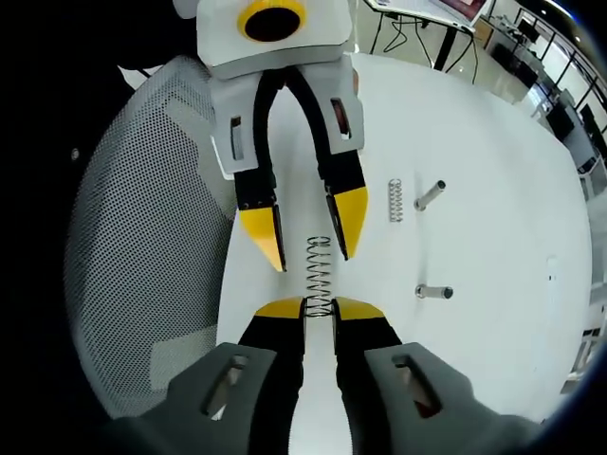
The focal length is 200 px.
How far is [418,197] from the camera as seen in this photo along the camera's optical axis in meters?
0.234

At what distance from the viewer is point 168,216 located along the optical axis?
0.183 m

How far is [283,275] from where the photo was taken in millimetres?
212

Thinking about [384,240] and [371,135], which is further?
[371,135]

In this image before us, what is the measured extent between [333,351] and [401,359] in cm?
16.0

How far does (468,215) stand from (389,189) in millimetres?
131

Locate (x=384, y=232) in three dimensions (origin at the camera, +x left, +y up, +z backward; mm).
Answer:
(-86, -18, -221)

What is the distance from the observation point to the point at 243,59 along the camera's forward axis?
0.227 feet

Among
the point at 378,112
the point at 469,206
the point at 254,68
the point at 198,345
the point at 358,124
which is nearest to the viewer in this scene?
the point at 254,68

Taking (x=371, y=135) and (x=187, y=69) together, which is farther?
(x=371, y=135)

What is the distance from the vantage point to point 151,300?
15.4 cm

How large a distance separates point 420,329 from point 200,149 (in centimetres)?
34.3

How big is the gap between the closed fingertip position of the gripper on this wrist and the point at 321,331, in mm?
86

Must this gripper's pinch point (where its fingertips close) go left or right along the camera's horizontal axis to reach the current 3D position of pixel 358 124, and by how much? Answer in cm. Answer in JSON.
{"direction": "right", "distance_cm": 2.4}

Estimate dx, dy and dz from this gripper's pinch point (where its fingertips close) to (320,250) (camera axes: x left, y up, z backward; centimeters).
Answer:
(-0.7, 2.5, -9.3)

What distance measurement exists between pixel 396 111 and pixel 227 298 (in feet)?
1.253

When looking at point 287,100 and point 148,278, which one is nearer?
point 148,278

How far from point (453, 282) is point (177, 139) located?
0.373 m

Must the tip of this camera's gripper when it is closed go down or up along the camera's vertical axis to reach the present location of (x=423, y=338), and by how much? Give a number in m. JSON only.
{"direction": "down", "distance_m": 0.080}

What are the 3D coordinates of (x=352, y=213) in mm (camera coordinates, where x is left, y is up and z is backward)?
(-25, 2, -117)

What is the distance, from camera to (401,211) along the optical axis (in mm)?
229

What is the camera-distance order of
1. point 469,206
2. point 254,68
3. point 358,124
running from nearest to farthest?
point 254,68 < point 358,124 < point 469,206

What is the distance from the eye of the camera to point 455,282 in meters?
0.193

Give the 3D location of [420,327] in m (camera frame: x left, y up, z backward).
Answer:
(-0.127, -0.127, -0.179)

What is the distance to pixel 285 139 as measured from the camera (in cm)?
27.5

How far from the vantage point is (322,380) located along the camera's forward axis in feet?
0.542

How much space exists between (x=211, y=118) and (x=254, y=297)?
235 millimetres
